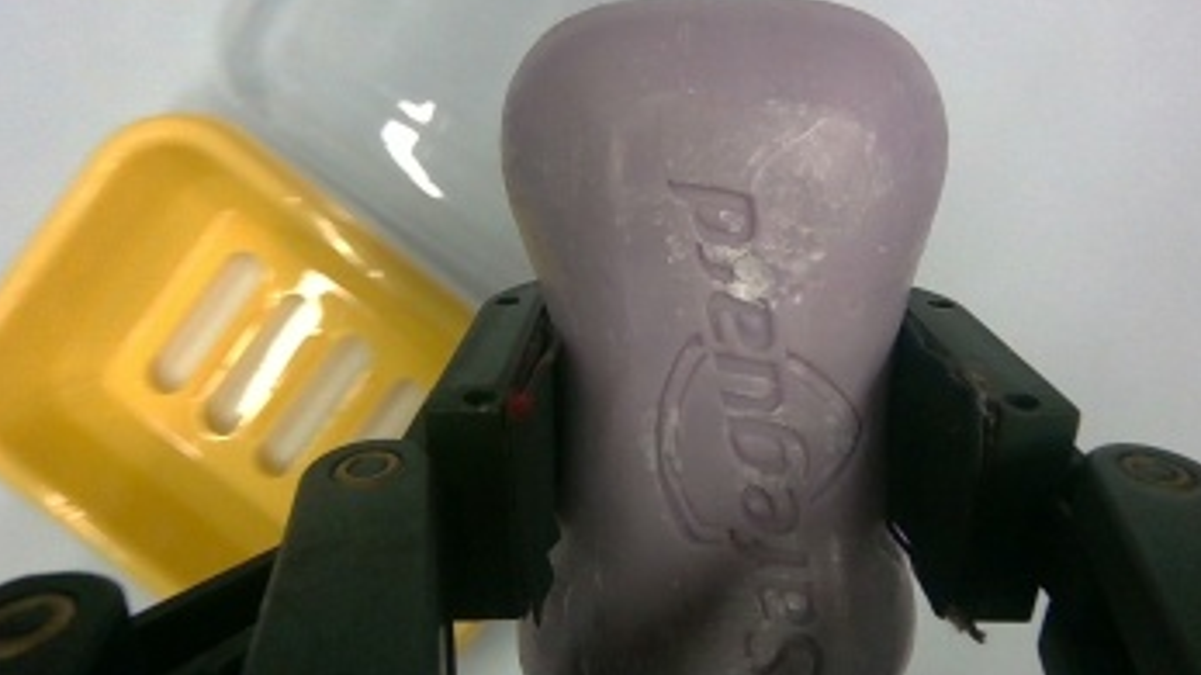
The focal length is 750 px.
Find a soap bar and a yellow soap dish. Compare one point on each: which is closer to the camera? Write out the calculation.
Soap bar: pixel (742, 372), depth ≈ 7.5 cm
Yellow soap dish: pixel (188, 354), depth ≈ 19.1 cm
Compare the depths: 7.5 < 19.1
Closer: soap bar
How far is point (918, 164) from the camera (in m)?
0.08
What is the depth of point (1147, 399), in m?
0.20
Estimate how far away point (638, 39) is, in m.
0.07
